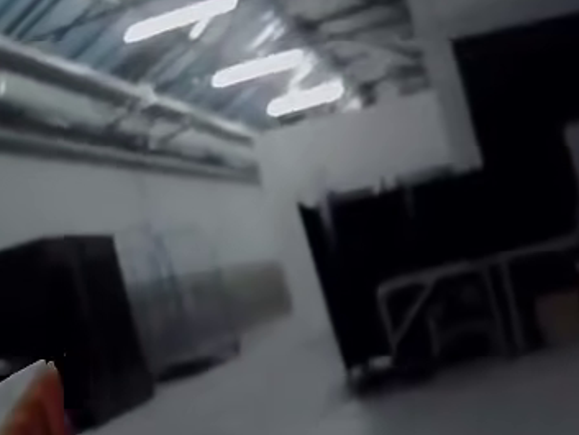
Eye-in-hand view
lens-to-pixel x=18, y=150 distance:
7.38 meters.
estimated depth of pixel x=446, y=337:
6.91 meters.
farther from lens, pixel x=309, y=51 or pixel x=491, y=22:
Pixel x=309, y=51.
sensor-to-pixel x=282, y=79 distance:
9.27 meters.
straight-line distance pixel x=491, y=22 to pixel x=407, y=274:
2.10 meters.
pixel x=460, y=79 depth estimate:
6.92 meters.
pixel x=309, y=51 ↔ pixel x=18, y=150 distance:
3.27 meters.
